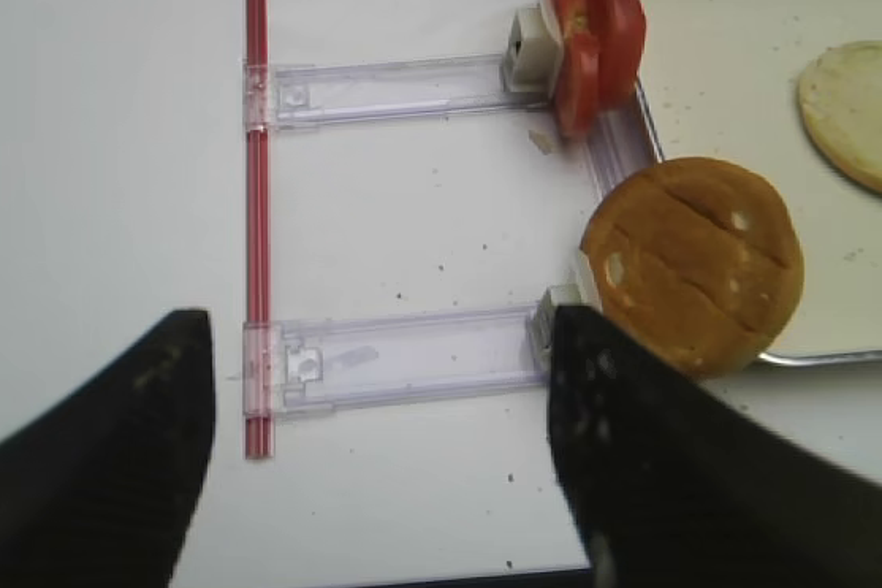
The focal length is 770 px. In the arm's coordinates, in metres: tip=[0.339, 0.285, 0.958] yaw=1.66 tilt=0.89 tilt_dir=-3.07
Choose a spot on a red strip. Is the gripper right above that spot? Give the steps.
Red strip: pixel (257, 53)
Where the gripper would land: (369, 516)
Error right in the picture ≈ -0.058 m
Error up in the picture ≈ 0.226 m
Picture right, in the arm's axes = (cos(yaw), sin(yaw)) = (cos(1.66), sin(1.66)) = (-0.089, 0.996)
Picture up, in the arm's axes = (-sin(yaw), cos(yaw)) = (-0.996, -0.089)
Move = error right × picture right + error up × picture up = -0.058 × (-0.089, 0.996) + 0.226 × (-0.996, -0.089) = (-0.220, -0.078) m
Goal = tip + move = (0.339, 0.285) + (-0.220, -0.078) = (0.119, 0.207) m
Distance to move = √((-0.220)² + (-0.078)²) = 0.233 m
Lined up (within 0.02 m)? 0.233 ≥ 0.02, so no
